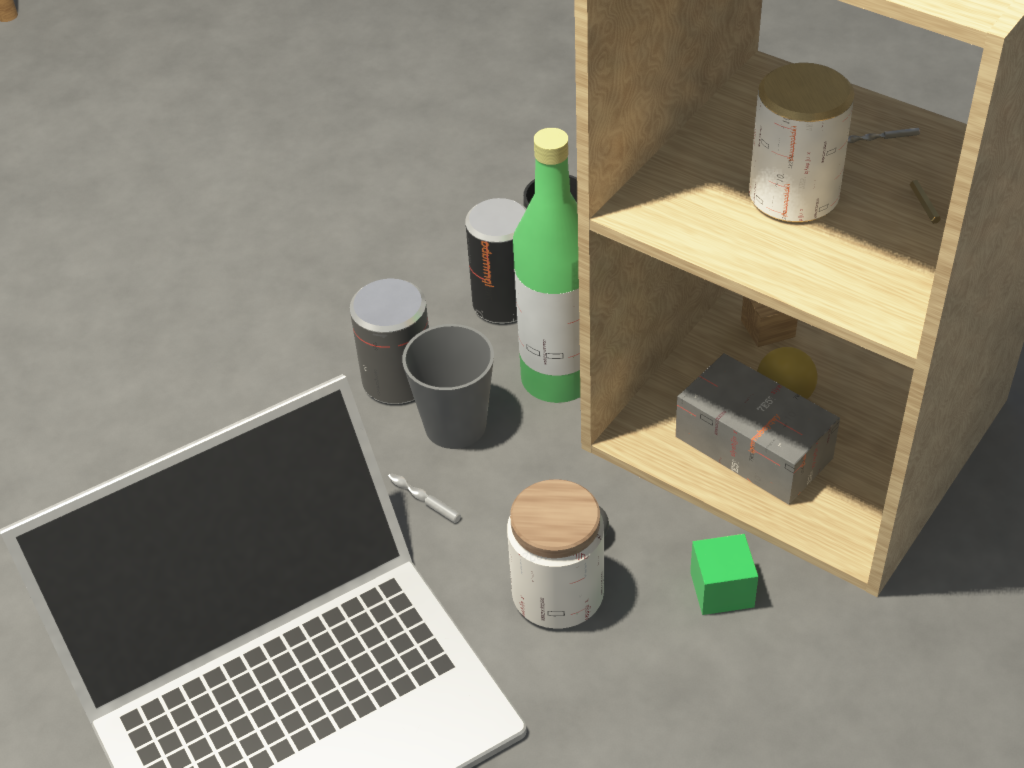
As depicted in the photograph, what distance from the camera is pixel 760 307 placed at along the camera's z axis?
1.529 m

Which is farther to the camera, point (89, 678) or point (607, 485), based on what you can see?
point (607, 485)

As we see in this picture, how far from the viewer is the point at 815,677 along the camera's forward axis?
129.7 cm

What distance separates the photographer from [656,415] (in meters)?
1.493

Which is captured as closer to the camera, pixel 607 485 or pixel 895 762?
pixel 895 762

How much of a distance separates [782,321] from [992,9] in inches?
24.09

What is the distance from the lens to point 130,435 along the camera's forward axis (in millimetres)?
1519

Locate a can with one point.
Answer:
(493, 258)

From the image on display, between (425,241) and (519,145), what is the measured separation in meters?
0.196

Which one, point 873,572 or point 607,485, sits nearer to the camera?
point 873,572

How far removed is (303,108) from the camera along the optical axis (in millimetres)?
1875

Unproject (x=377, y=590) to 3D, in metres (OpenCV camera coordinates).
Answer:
(-0.120, 0.184, 1.362)

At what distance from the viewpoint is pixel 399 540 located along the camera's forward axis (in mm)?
1375

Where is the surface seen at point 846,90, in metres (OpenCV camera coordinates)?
(0.259, -0.228, 1.184)

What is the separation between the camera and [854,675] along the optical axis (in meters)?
1.297

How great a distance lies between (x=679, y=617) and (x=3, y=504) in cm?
65.3

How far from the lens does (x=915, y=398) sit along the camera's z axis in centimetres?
116.4

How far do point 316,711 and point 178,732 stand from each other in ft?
0.379
